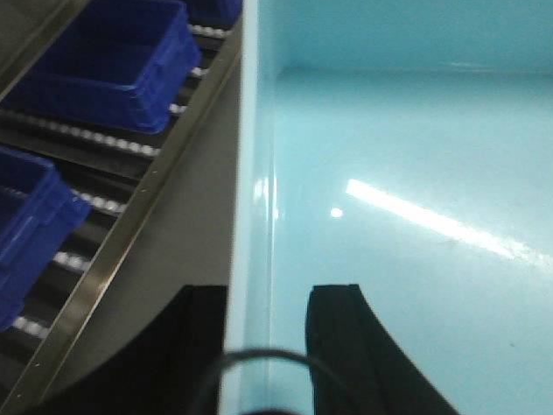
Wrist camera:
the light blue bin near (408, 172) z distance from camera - 208 millimeters.
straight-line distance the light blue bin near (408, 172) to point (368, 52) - 65 millimeters.
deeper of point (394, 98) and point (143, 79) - Point (143, 79).
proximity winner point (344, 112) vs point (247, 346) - Point (247, 346).
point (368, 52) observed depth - 218 millimeters.
